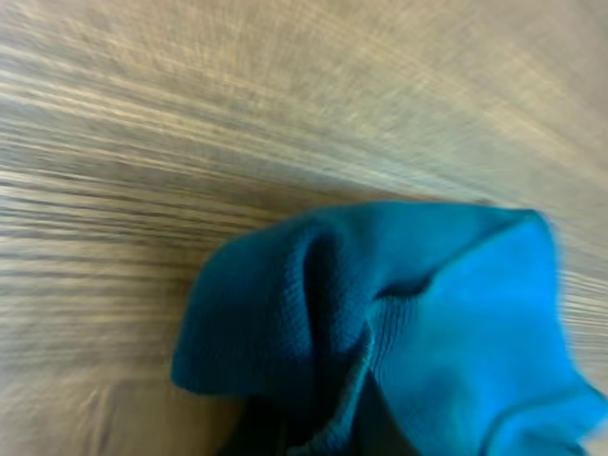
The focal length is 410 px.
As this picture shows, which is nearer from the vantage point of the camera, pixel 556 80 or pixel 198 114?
pixel 198 114

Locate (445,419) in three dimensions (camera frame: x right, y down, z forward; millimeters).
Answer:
(51, 69, 145)

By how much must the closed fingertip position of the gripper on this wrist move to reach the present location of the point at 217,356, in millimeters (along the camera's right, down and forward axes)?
(-24, -4, 2)

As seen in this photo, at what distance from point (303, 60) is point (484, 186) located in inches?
3.79

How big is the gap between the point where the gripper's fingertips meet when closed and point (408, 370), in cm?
5.2

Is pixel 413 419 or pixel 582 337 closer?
pixel 413 419

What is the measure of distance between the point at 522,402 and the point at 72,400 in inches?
7.04

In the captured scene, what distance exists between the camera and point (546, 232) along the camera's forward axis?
18.2 cm

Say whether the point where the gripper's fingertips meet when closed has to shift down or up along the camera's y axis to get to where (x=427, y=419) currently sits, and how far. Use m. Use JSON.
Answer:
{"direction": "down", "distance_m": 0.032}

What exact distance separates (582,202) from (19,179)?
0.815 ft

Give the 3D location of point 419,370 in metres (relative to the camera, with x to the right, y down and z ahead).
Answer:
(0.039, 0.048, 0.138)

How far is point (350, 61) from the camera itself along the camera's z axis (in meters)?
0.129

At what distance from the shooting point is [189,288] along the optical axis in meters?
0.108

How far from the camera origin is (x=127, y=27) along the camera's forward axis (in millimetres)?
96

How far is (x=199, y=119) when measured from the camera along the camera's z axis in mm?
106

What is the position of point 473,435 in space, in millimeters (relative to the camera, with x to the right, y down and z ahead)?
(67, 82, 159)

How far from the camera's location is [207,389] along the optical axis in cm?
10.0

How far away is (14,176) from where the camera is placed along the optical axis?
0.087 meters

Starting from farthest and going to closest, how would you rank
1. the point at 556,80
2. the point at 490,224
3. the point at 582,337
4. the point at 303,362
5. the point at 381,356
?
1. the point at 582,337
2. the point at 556,80
3. the point at 490,224
4. the point at 381,356
5. the point at 303,362

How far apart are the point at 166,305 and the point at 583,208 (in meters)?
0.222

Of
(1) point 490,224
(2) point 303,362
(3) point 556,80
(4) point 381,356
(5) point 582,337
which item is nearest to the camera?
(2) point 303,362

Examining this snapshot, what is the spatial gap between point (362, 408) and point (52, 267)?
0.072 meters

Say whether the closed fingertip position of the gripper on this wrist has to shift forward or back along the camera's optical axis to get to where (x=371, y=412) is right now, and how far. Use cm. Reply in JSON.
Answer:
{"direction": "back", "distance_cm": 2.9}

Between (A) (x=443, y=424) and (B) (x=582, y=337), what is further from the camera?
(B) (x=582, y=337)

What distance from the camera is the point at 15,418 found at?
8.9 centimetres

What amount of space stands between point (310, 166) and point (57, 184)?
65 millimetres

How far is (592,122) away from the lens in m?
0.218
